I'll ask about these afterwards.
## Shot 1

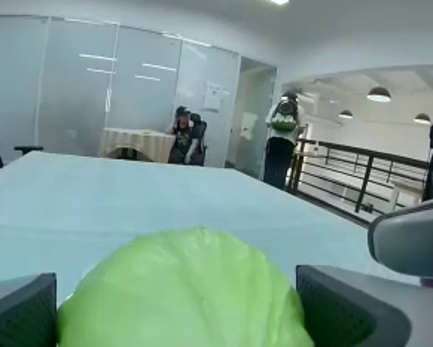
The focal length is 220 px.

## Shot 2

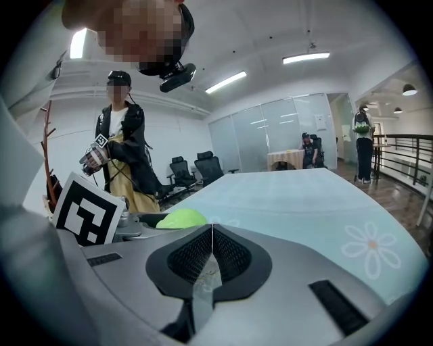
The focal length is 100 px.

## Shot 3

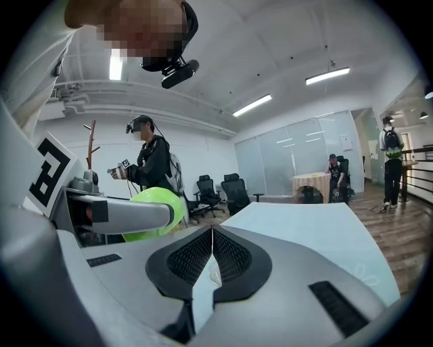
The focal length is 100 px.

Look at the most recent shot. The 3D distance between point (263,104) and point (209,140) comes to 2.30m.
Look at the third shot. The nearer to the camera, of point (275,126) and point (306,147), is point (306,147).
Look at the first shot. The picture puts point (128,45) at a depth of 2.84m.
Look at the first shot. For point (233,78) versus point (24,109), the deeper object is point (233,78).
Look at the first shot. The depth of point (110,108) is 2.94m.
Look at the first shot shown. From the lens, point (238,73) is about 3.78m away.
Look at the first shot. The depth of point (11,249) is 0.18m.
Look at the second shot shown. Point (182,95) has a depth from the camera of 2.78m.
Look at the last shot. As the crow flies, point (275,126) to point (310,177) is 1.99m.
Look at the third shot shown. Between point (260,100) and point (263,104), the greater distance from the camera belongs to point (263,104).
